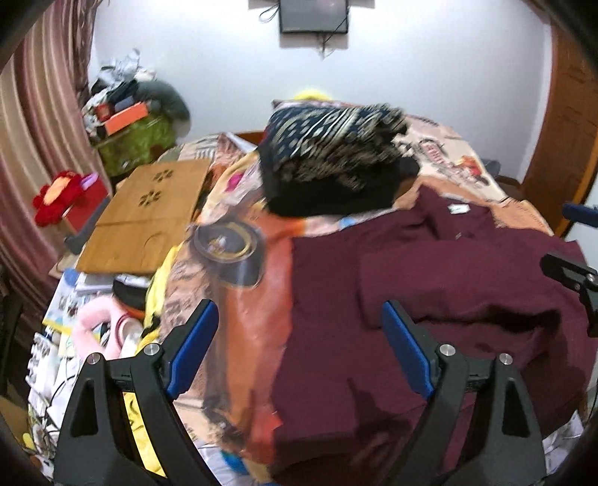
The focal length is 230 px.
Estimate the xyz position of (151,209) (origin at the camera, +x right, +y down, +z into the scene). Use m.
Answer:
(-0.402, -0.087, 0.528)

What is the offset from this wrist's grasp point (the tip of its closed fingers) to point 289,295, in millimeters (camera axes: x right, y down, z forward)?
(-13, 32, 149)

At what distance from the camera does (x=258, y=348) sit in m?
0.240

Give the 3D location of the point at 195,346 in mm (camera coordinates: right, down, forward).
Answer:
(-42, 43, 79)

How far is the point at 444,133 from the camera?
66.7 centimetres

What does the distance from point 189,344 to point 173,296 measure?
0.846ft

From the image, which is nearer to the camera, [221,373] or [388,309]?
[388,309]

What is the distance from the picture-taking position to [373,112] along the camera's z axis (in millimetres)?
265

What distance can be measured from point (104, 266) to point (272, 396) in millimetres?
483

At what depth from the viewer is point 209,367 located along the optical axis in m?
0.234

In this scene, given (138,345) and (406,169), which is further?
(406,169)

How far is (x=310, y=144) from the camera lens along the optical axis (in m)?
0.289

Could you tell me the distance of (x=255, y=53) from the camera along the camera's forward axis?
1.045m

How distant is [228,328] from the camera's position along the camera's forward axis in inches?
9.96

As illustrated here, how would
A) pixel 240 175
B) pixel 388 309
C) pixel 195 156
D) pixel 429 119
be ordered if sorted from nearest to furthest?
pixel 388 309 → pixel 240 175 → pixel 429 119 → pixel 195 156

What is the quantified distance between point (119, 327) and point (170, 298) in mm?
186

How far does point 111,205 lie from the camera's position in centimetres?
52.8

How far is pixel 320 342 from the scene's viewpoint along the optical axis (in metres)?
0.223

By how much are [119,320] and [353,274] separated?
0.437 meters

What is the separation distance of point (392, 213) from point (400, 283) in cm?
12.4

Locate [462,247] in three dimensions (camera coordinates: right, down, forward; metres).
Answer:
(0.246, 0.009, 0.284)

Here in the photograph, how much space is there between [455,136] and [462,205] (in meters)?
0.565

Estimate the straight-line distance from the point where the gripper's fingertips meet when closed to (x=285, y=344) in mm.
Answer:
139

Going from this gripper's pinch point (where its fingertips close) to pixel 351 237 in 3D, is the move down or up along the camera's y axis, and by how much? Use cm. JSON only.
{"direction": "up", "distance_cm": 4.0}

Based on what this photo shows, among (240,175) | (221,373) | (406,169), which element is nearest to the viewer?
(221,373)

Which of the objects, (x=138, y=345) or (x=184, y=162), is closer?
(x=138, y=345)

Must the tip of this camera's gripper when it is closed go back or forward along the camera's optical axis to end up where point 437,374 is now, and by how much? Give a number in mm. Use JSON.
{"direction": "back", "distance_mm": 72}
